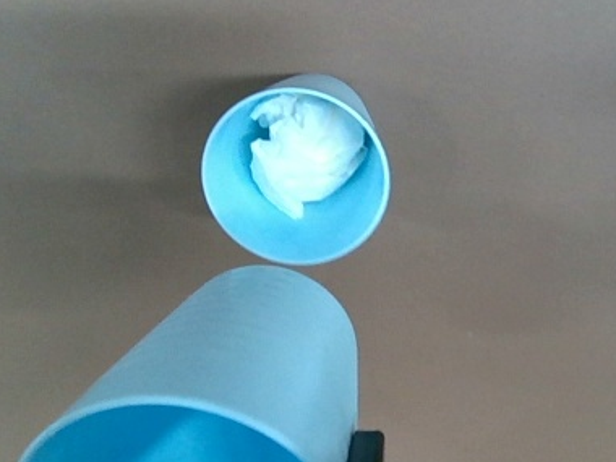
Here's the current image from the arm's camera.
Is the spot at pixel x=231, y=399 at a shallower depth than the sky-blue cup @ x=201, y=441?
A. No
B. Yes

B

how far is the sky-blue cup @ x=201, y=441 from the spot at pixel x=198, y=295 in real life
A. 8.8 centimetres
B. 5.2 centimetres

B

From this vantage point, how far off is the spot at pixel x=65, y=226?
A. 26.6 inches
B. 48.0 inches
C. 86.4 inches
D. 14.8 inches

D

